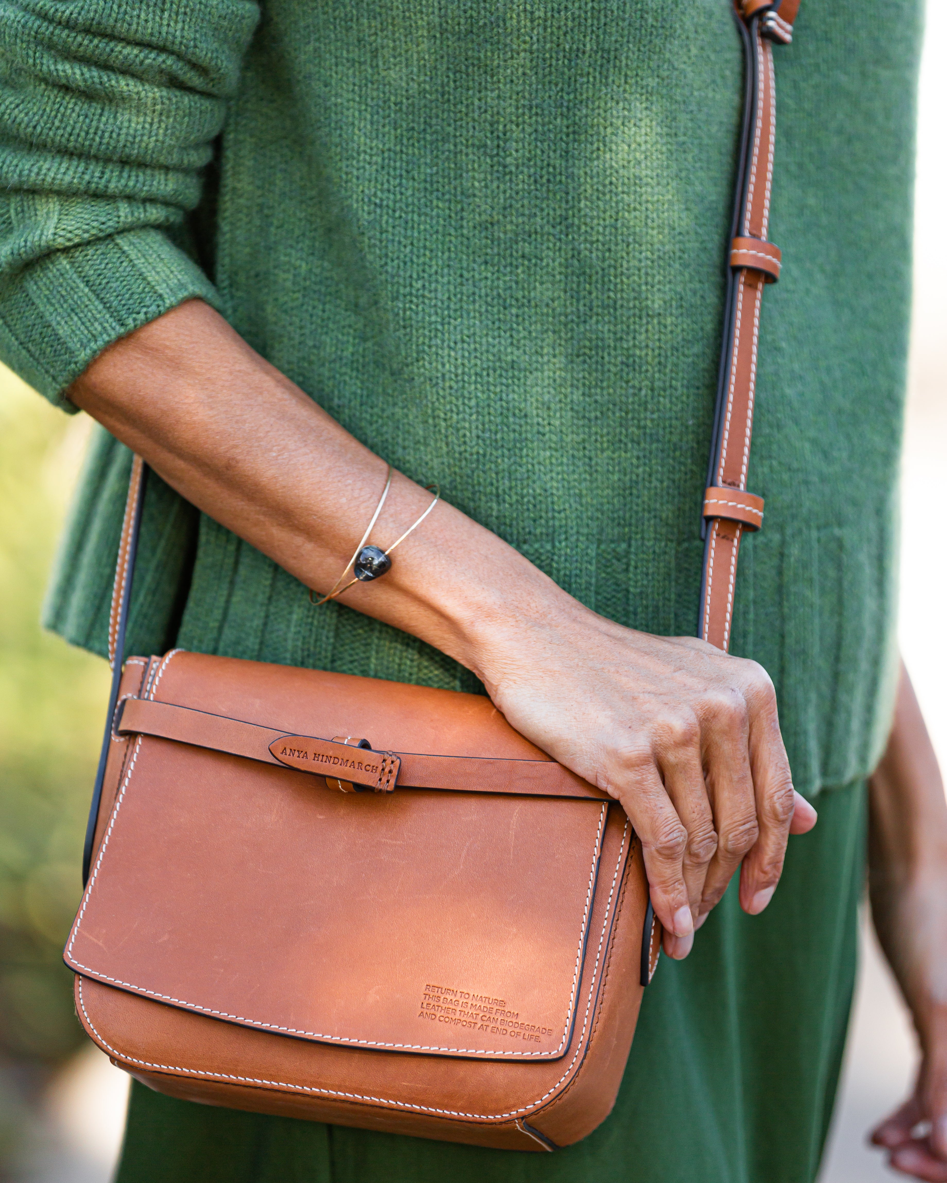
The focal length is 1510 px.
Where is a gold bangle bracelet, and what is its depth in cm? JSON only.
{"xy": [359, 547], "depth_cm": 56.9}
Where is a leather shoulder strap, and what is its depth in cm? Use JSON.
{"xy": [117, 637], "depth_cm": 62.4}
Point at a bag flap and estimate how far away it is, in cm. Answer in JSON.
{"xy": [340, 875], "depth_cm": 55.1}
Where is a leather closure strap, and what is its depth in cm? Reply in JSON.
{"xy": [349, 755], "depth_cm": 55.4}
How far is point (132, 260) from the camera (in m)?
0.560
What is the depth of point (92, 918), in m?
0.564
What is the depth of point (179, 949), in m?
0.554
